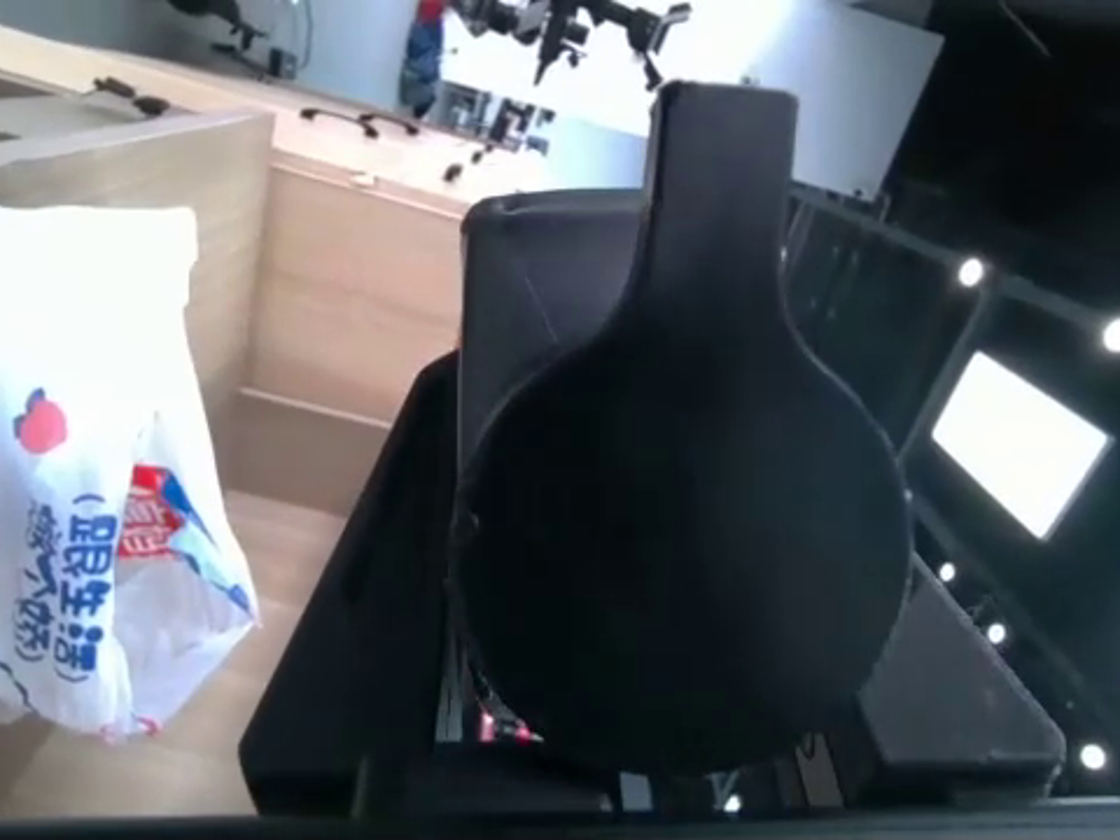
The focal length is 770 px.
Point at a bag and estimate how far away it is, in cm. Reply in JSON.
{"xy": [24, 383], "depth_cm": 35.3}
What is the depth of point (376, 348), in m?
0.925
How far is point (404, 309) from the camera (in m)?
0.909
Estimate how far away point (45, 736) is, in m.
0.619
